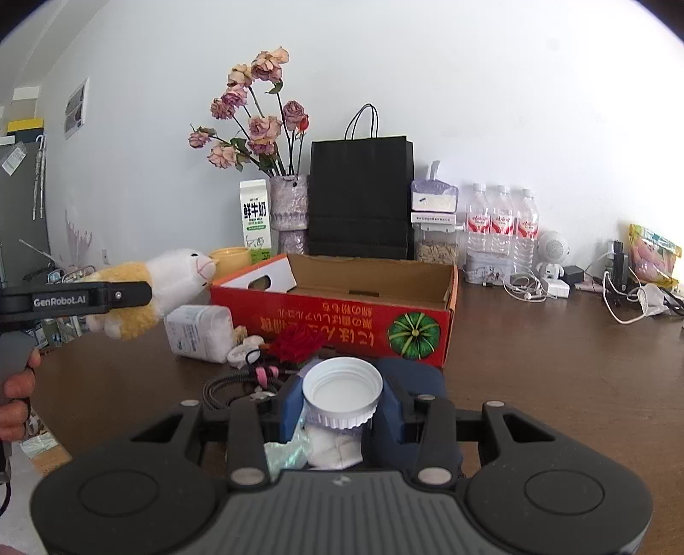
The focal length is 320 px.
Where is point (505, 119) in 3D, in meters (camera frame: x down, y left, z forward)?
(-0.473, -0.408, 0.617)

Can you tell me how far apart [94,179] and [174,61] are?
85.5 cm

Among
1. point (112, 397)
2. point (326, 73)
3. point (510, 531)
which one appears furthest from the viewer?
point (326, 73)

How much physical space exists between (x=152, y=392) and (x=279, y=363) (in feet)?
0.50

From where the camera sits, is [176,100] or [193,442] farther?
[176,100]

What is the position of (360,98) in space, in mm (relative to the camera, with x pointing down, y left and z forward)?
(-570, -47, 727)

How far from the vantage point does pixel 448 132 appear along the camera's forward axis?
2.249ft

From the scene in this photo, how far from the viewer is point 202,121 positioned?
0.92 metres

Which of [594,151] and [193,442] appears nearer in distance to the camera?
[193,442]

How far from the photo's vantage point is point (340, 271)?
591 mm

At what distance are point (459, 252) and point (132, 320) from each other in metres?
0.68

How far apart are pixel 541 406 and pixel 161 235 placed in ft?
4.54

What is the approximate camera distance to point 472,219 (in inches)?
27.46

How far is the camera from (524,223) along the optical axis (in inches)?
25.75

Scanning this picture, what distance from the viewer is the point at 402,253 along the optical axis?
0.72 metres

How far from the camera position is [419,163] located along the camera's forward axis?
74.0cm

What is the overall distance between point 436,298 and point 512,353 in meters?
0.20

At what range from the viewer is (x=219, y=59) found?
0.81 meters

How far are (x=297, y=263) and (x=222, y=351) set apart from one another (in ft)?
0.98

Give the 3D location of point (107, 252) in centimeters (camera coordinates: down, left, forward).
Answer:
(-30.5, 130.1, 138.2)

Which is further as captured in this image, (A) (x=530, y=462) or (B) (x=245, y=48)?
(B) (x=245, y=48)

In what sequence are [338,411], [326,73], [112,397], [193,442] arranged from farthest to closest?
[326,73] > [112,397] > [338,411] > [193,442]

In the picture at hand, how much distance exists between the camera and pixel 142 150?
3.502 ft
